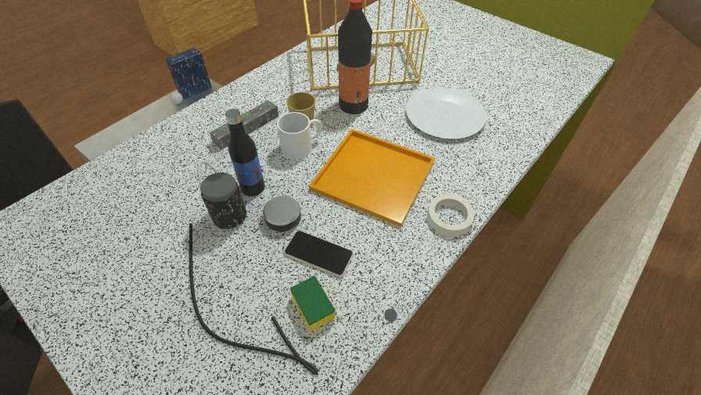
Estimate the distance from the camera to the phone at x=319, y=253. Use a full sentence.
Measured from the camera, the phone at x=319, y=253 is 86.2 centimetres away.
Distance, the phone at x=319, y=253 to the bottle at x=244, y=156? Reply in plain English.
Straight-line distance, the phone at x=319, y=253 to the bottle at x=244, y=156: 26.7 centimetres.
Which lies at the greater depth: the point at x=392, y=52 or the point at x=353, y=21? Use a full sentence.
Of the point at x=392, y=52 and the point at x=353, y=21, the one with the larger depth is the point at x=392, y=52.
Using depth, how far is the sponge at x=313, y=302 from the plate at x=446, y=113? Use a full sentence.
The distance of the sponge at x=313, y=302 from the plate at x=446, y=113 is about 70.3 centimetres.
